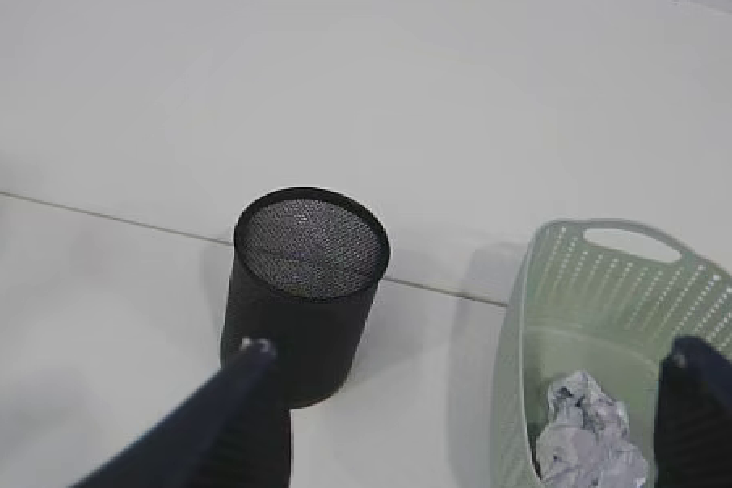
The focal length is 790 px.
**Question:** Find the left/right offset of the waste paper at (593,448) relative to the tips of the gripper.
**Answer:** 7.3 centimeters to the right.

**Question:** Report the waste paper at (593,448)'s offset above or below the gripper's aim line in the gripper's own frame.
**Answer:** 24.3 centimeters down.

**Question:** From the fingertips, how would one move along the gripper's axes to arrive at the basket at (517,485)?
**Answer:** 2.5 centimeters to the right, then 21.5 centimeters down, then 19.3 centimeters forward.

